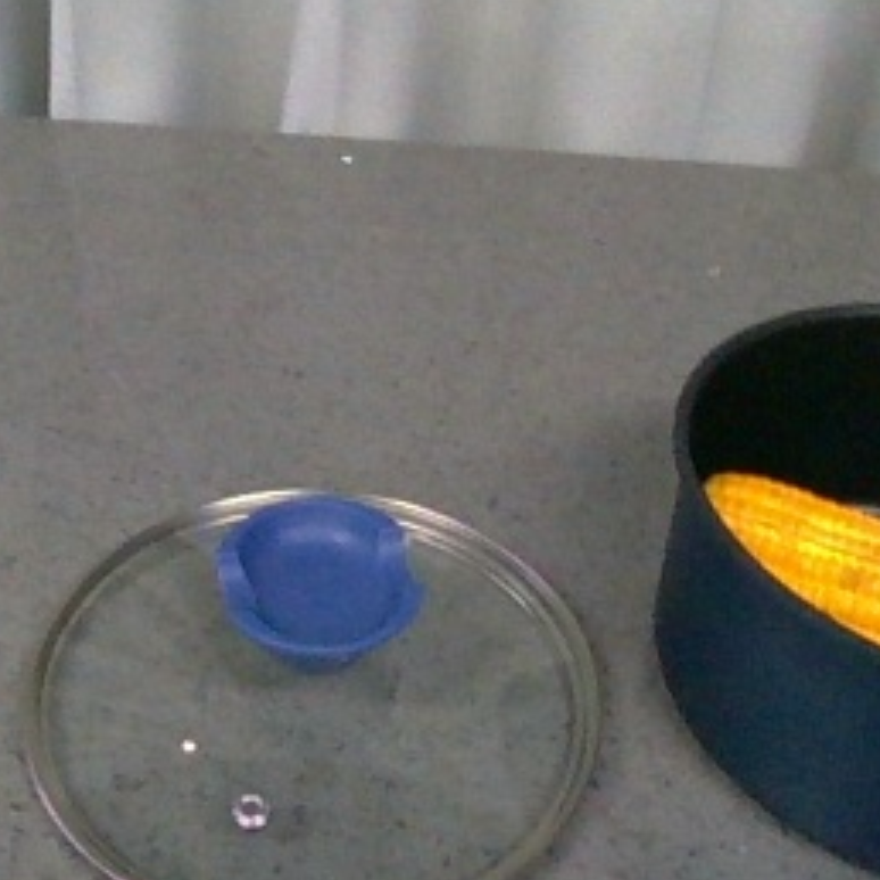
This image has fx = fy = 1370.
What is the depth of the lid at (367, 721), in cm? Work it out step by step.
Real span ~ 16.6 cm
Edges: (33, 697), (598, 738)
Span in the image = sqrt((598 - 33)**2 + (738 - 697)**2) = 566 px
Depth = focal length * real span / span in the image = 1370 * 16.6 / 566 = 40.2 cm
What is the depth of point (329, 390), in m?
0.55
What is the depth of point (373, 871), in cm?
35.8
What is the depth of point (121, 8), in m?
0.71
